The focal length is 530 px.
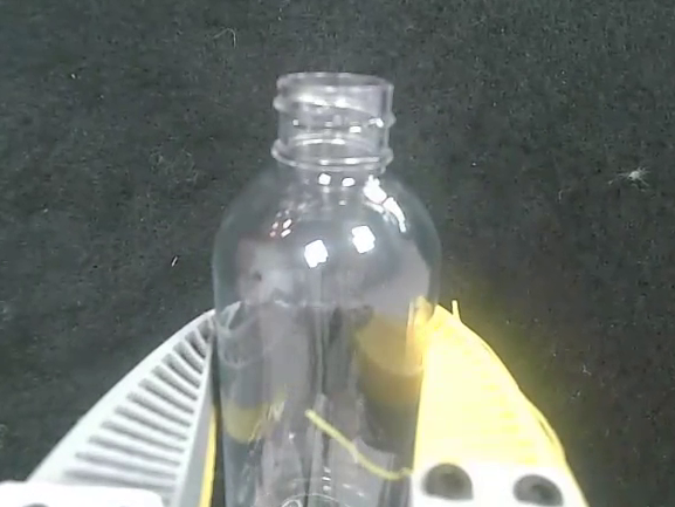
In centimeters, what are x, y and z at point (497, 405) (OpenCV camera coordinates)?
(2.9, 2.8, 9.8)

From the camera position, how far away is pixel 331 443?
10.2 cm

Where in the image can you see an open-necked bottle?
(324,240)

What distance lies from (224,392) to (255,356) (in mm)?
13

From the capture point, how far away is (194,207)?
0.566ft

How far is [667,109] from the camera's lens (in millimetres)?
229

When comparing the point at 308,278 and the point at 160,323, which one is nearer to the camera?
the point at 308,278

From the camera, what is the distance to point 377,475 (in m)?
0.10

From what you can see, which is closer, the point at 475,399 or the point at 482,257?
the point at 475,399

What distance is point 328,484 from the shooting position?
0.10 m

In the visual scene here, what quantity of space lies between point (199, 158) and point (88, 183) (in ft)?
0.12

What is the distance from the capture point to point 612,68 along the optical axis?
22.3 centimetres

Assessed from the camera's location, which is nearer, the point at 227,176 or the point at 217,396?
the point at 217,396

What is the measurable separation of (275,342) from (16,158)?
0.12 metres

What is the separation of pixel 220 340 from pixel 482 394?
5.2 centimetres

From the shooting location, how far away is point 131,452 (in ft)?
0.28

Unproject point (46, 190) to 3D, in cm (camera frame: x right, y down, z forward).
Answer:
(-9.0, -2.0, 16.2)

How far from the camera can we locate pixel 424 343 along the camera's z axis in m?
0.11
